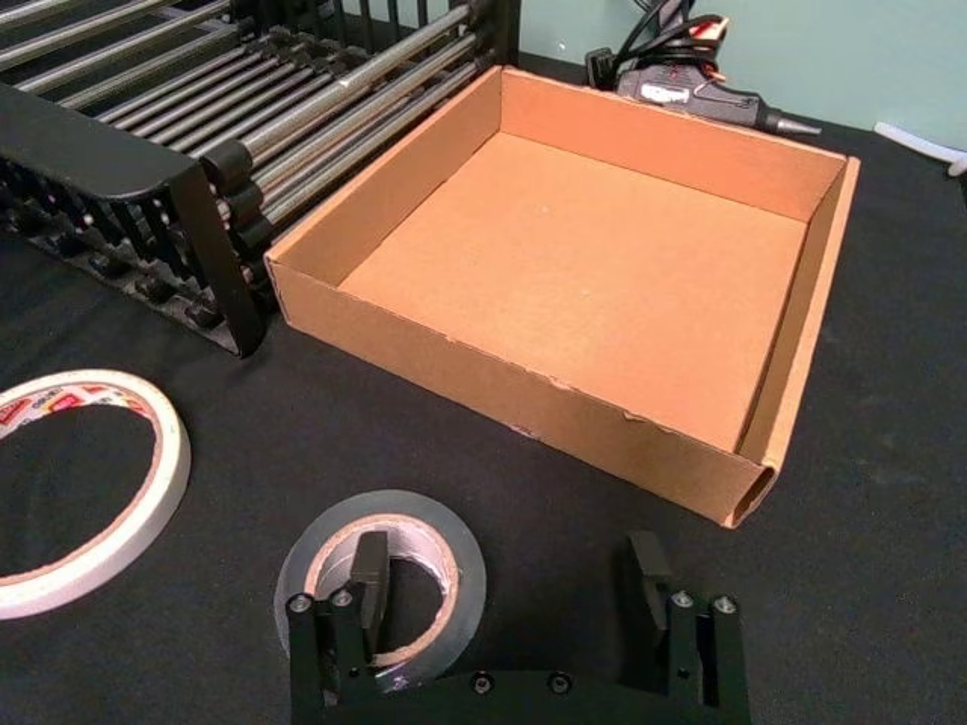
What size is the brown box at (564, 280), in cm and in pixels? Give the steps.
Actual span ≈ 20.1 cm
Edge pixels: (314, 212), (812, 348)
Span in the image = √((812 − 314)² + (348 − 212)²) = 516 px
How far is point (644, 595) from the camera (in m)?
0.162
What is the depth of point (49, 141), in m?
0.198
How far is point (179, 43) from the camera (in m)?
0.394
